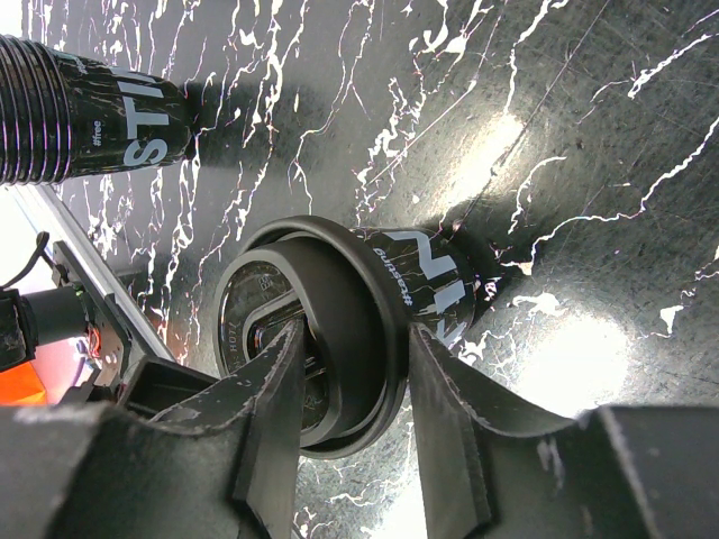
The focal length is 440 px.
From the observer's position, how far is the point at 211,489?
0.06 metres

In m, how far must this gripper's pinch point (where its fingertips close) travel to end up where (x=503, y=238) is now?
0.10

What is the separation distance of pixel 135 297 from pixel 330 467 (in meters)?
0.29

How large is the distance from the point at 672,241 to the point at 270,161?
231mm

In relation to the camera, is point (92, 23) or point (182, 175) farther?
point (92, 23)

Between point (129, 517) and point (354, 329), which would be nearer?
point (129, 517)

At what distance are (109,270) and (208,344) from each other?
0.20 meters

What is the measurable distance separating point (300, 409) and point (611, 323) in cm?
14.0

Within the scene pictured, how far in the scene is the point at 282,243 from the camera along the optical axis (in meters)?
0.15

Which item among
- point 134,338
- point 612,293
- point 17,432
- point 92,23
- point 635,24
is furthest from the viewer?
point 134,338

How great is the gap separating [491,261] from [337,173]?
106mm

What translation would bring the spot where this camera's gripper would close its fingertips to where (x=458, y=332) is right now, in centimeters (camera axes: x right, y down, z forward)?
(4.7, 0.9, 6.1)

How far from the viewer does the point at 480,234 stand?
0.699 feet

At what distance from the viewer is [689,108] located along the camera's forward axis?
0.15 m

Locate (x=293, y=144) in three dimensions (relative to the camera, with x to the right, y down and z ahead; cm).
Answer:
(-4.4, -8.2, 27.8)

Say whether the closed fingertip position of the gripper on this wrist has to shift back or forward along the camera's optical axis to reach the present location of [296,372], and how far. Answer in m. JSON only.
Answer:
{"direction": "back", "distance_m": 0.039}

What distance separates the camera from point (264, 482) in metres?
0.07

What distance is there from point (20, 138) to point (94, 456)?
0.29 meters

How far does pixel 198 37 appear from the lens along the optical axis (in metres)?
0.32

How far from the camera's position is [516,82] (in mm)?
189

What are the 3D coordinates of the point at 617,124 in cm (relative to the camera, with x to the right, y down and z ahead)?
(9.8, -5.8, 16.9)

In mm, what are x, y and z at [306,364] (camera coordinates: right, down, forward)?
(-18, 28, 135)

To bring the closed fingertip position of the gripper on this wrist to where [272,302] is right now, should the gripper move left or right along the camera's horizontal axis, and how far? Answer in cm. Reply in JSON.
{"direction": "left", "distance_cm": 3.0}

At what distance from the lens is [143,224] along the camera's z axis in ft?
1.39

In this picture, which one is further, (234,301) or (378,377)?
(234,301)

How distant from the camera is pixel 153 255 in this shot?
0.42 meters

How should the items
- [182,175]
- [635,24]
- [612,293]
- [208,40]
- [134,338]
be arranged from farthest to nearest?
[134,338], [182,175], [208,40], [612,293], [635,24]
